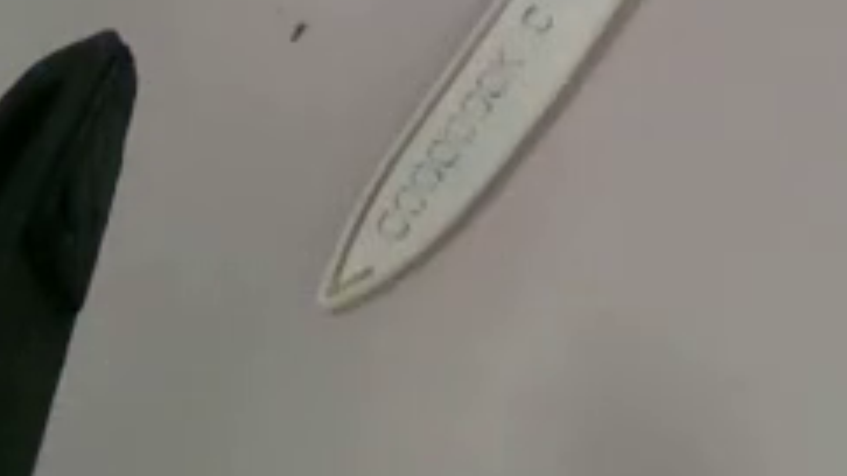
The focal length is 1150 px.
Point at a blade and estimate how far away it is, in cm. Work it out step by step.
Position in the image: (495, 92)
Endpoints: (425, 99), (510, 160)
Span in the image = sqrt((510 - 425)^2 + (160 - 99)^2) = 105 px
Actual span: about 2.6 cm
Depth = focal length * actual span / span in the image = 1150 * 2.6 / 105 = 28.5 cm
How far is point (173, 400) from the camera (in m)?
0.25
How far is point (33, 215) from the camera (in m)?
0.09
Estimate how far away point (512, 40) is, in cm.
27.8
